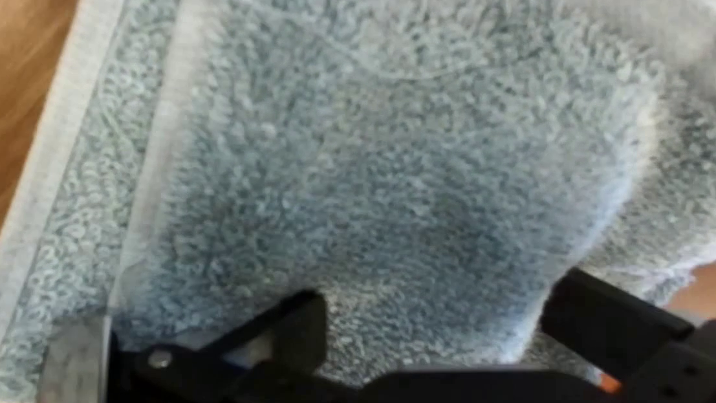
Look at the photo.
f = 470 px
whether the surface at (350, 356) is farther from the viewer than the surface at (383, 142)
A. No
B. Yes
B.

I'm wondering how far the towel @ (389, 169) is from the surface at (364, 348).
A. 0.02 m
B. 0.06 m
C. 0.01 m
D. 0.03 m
B.

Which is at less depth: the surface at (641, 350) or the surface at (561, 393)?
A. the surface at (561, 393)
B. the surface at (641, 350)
A.

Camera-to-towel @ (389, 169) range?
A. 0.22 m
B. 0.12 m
B.

